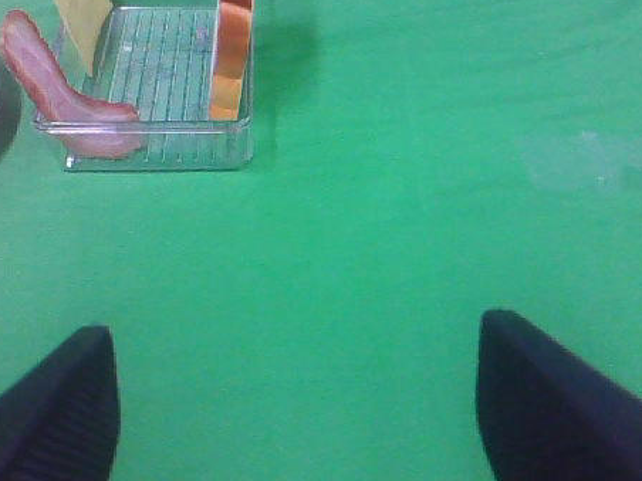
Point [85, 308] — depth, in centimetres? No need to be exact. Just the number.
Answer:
39
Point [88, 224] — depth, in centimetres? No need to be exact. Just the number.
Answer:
43
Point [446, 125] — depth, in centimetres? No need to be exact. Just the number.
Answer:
49
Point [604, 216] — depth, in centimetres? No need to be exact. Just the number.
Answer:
45
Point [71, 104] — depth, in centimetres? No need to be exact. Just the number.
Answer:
43
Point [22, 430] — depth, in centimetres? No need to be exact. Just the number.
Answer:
8
